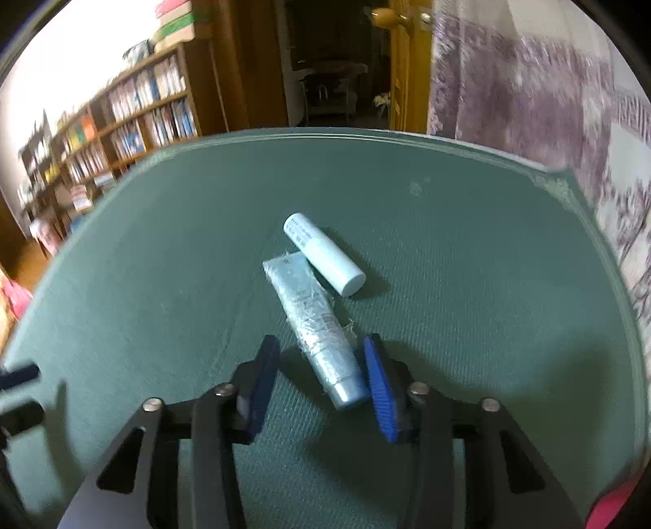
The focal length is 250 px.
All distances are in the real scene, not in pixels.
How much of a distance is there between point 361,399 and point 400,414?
0.039 meters

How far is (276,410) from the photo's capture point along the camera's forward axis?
112 millimetres

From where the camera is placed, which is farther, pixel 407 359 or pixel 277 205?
pixel 277 205

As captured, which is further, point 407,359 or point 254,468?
point 407,359

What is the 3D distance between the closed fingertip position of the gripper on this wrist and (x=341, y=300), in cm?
3.2

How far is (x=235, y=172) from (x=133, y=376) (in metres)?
0.237

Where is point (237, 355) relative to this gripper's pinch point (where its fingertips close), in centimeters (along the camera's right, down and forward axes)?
(-4.9, 0.8, 0.3)

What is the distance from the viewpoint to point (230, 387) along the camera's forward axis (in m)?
0.074

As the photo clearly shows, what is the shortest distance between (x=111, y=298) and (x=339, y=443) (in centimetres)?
21.7

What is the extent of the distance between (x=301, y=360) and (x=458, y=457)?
101 millimetres

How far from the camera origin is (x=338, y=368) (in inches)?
4.15

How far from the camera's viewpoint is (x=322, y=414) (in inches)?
4.32

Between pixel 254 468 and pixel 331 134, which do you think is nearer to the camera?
pixel 254 468

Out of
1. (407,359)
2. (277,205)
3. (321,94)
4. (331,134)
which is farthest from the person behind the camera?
(321,94)

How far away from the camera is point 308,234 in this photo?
16.2 cm

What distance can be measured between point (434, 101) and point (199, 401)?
0.504 meters

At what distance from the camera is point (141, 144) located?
1012 mm

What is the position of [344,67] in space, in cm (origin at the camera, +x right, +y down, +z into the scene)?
(27.1, -237.2, 207.2)

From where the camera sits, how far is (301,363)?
127 millimetres

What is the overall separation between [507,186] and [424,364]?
24.4 centimetres

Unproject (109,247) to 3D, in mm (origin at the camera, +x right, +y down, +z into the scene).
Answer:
(-246, -35, 212)

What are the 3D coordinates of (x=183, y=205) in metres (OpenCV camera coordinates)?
(-0.149, -0.078, 0.235)

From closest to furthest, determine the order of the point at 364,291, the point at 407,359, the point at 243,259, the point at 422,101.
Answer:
the point at 407,359
the point at 364,291
the point at 243,259
the point at 422,101

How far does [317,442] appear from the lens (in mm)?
101

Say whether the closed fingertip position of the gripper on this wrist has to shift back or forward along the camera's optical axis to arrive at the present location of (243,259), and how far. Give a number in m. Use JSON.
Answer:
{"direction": "forward", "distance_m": 0.048}

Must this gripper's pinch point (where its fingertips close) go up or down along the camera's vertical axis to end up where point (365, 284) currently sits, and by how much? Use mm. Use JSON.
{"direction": "up", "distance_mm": 32}

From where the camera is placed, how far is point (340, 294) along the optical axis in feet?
0.470
